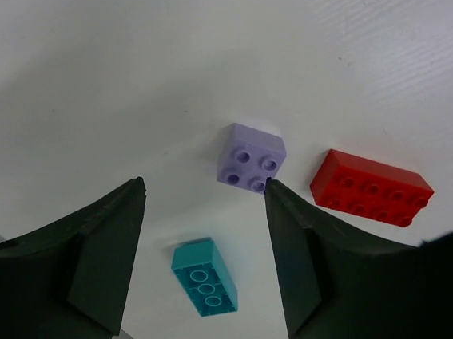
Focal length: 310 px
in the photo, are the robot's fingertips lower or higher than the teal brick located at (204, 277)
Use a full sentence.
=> In the photo, the robot's fingertips appear higher than the teal brick located at (204, 277).
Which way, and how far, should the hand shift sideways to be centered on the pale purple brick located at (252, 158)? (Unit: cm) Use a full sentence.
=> Seen from the wrist camera, the pale purple brick located at (252, 158) is offset from the fingertips by 2.6 cm right.
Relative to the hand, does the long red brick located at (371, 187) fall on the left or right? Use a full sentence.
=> The long red brick located at (371, 187) lies to the gripper's right.
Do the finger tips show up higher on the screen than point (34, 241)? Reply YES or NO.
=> YES.
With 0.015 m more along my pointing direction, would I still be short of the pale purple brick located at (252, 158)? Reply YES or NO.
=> YES
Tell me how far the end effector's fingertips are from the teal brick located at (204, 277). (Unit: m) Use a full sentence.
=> The teal brick located at (204, 277) sits 0.110 m from the gripper's fingertips.
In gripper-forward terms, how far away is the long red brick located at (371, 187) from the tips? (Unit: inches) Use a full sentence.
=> The approach depth from the fingertips to the long red brick located at (371, 187) is about 0.7 in.
